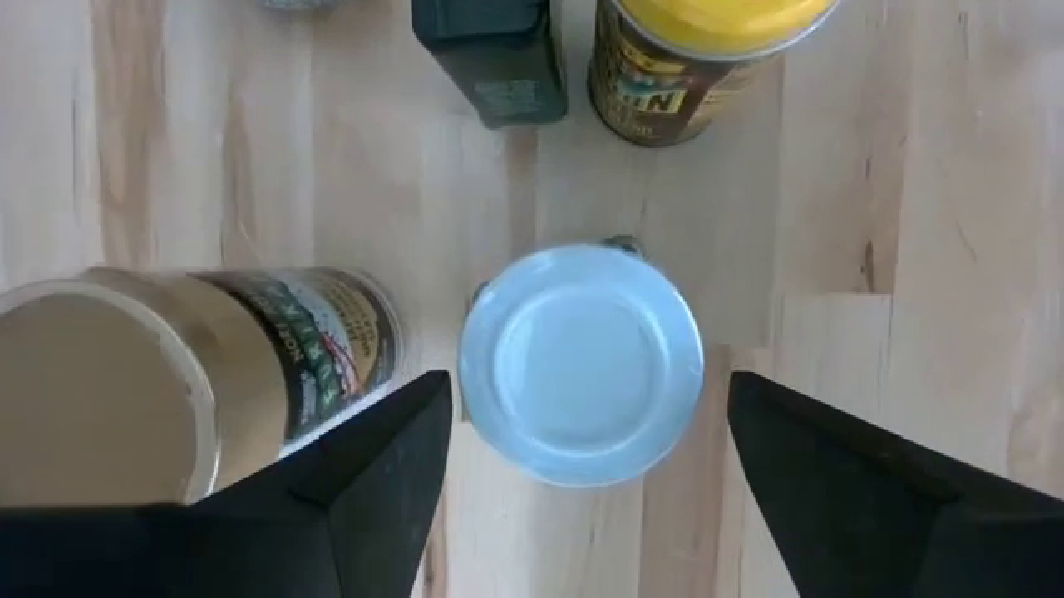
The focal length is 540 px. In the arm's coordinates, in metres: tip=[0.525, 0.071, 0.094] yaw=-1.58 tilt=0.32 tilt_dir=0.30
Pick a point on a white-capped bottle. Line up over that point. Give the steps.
White-capped bottle: pixel (581, 364)
Going straight down, the gripper lands at: (595, 392)
Offset right in the image ≈ -0.003 m
Offset up in the image ≈ 0.008 m
Image right, in the arm's axes = (cos(yaw), sin(yaw)) = (cos(-1.58), sin(-1.58)) = (-0.009, -1.000)
Image up, in the arm's axes = (-sin(yaw), cos(yaw)) = (1.000, -0.009)
Move = offset right · image right + offset up · image up = -0.003 · (-0.009, -1.000) + 0.008 · (1.000, -0.009) = (0.008, 0.003) m
New position = tip + move = (0.525, 0.071) + (0.008, 0.003) = (0.533, 0.074) m
Length of the move = √(0.008² + 0.003²) = 0.009 m
Already lined up (within 0.02 m)? 0.009 < 0.02, so yes
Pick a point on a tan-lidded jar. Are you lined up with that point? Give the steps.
Tan-lidded jar: pixel (135, 391)
Going straight down, the gripper lands at: (595, 392)
Offset right in the image ≈ -0.087 m
Offset up in the image ≈ 0.001 m
Image right, in the arm's axes = (cos(yaw), sin(yaw)) = (cos(-1.58), sin(-1.58)) = (-0.009, -1.000)
Image up, in the arm's axes = (-sin(yaw), cos(yaw)) = (1.000, -0.009)
Move = offset right · image right + offset up · image up = -0.087 · (-0.009, -1.000) + 0.001 · (1.000, -0.009) = (0.002, 0.087) m
New position = tip + move = (0.525, 0.071) + (0.002, 0.087) = (0.527, 0.158) m
Length of the move = √(0.002² + 0.087²) = 0.087 m
Lined up (within 0.02 m)? 0.087 ≥ 0.02, so no
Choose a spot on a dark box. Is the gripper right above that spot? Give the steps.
Dark box: pixel (491, 52)
Going straight down, the gripper lands at: (595, 392)
Offset right in the image ≈ -0.025 m
Offset up in the image ≈ 0.075 m
Image right, in the arm's axes = (cos(yaw), sin(yaw)) = (cos(-1.58), sin(-1.58)) = (-0.009, -1.000)
Image up, in the arm's axes = (-sin(yaw), cos(yaw)) = (1.000, -0.009)
Move = offset right · image right + offset up · image up = -0.025 · (-0.009, -1.000) + 0.075 · (1.000, -0.009) = (0.075, 0.024) m
New position = tip + move = (0.525, 0.071) + (0.075, 0.024) = (0.600, 0.095) m
Length of the move = √(0.075² + 0.024²) = 0.079 m
Lined up (within 0.02 m)? 0.079 ≥ 0.02, so no
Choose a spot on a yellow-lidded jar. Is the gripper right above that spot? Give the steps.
Yellow-lidded jar: pixel (707, 42)
Going straight down, the gripper lands at: (595, 392)
Offset right in the image ≈ 0.019 m
Offset up in the image ≈ 0.065 m
Image right, in the arm's axes = (cos(yaw), sin(yaw)) = (cos(-1.58), sin(-1.58)) = (-0.009, -1.000)
Image up, in the arm's axes = (-sin(yaw), cos(yaw)) = (1.000, -0.009)
Move = offset right · image right + offset up · image up = 0.019 · (-0.009, -1.000) + 0.065 · (1.000, -0.009) = (0.065, -0.020) m
New position = tip + move = (0.525, 0.071) + (0.065, -0.020) = (0.590, 0.051) m
Length of the move = √(0.065² + (-0.020)²) = 0.068 m
Lined up (within 0.02 m)? 0.068 ≥ 0.02, so no
